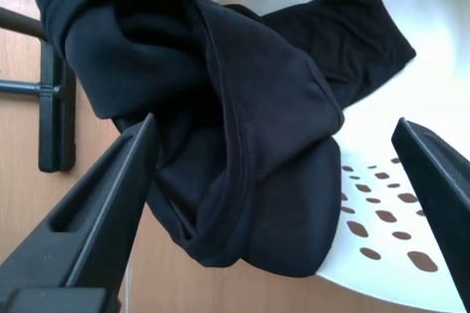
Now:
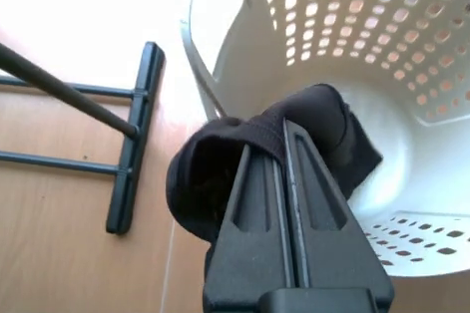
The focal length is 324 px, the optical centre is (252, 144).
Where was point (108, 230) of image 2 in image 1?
[42, 170]
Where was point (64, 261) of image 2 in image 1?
[1, 204]
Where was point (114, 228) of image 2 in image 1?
[49, 167]
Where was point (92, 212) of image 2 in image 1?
[22, 145]
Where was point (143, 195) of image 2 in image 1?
[83, 121]
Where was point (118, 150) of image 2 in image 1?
[39, 59]
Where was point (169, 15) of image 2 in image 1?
out of view
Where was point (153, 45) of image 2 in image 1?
out of view
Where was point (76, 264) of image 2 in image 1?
[16, 206]
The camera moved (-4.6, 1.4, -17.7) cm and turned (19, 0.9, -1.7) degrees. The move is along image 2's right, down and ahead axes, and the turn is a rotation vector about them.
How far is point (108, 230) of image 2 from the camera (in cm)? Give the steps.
Match in image 1: (42, 170)
Lens distortion: small
With the camera's turn undone = (42, 170) rotated by (-19, -0.9, 1.7) degrees = (14, 279)
Disparity in x = 14 − 108 = -94 px
Pixels from centre = 14 − 252 = -238 px
Depth = (focal length × move right − pixels from centre × move ahead) / disparity = (324 × (-4.6) − (-238) × (-17.7)) / (-94) = (-1490.4 − 4212.6) / (-94) = -5703 / (-94) = 60.7 cm
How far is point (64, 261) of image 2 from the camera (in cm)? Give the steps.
Match in image 1: (1, 204)
Lens distortion: too large to triangulate
Estimated depth ≈ 62.2 cm
